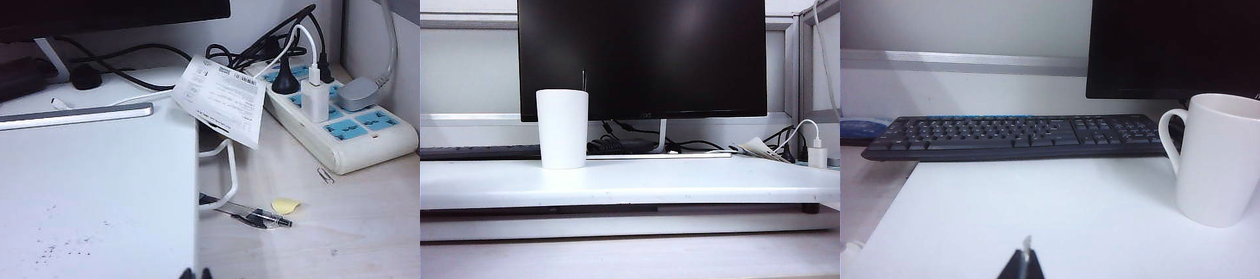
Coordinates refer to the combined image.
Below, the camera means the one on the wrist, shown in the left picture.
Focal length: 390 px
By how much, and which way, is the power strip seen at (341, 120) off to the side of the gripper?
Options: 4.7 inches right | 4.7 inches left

4.7 inches right

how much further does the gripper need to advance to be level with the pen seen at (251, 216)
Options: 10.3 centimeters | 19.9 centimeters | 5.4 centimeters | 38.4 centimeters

19.9 centimeters

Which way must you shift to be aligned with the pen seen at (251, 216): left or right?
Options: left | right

right

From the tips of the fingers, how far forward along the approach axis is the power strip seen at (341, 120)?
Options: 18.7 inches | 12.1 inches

12.1 inches

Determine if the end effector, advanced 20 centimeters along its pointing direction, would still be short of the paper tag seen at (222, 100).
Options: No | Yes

Yes

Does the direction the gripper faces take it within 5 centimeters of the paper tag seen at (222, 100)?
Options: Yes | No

No

